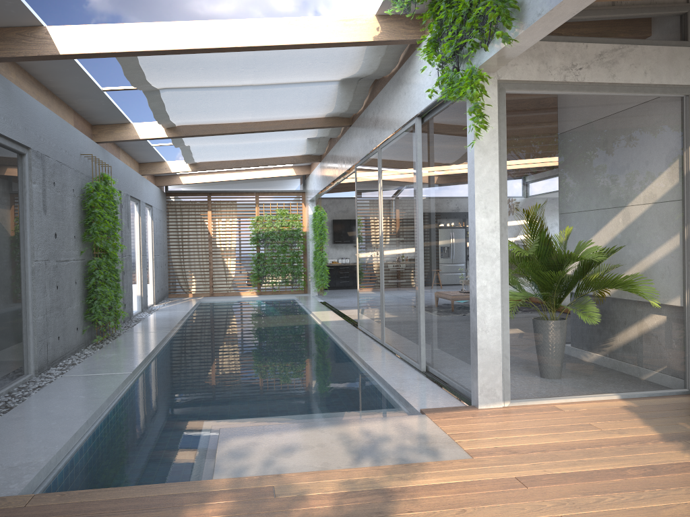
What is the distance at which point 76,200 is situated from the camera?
816cm

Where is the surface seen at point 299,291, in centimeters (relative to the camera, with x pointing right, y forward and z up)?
(-137, 1800, -100)

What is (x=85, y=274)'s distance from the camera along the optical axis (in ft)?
28.0

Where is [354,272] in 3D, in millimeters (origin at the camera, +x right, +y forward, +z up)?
(319, 19492, -451)

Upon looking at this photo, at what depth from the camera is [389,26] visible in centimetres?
598

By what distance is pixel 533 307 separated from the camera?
495 cm

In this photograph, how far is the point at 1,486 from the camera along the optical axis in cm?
344

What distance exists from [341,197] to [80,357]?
1316cm

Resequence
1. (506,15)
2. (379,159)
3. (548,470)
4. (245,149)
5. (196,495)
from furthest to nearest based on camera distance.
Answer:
(245,149)
(379,159)
(506,15)
(548,470)
(196,495)

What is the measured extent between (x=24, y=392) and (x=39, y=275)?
57.3 inches

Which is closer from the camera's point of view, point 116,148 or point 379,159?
point 379,159

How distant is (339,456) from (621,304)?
2.84 m

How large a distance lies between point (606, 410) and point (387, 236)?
3792 millimetres

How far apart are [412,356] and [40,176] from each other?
4665 mm

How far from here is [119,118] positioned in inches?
365

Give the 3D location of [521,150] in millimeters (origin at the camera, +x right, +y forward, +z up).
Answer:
(1448, 4909, 889)

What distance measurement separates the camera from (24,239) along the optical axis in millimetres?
6407

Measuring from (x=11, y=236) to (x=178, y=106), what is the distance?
324 cm

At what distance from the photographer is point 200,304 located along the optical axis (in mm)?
15750

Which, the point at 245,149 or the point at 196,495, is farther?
the point at 245,149

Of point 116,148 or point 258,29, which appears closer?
point 258,29

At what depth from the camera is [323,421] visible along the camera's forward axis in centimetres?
457

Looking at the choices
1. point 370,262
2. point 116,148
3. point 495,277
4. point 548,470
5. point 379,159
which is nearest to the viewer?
point 548,470
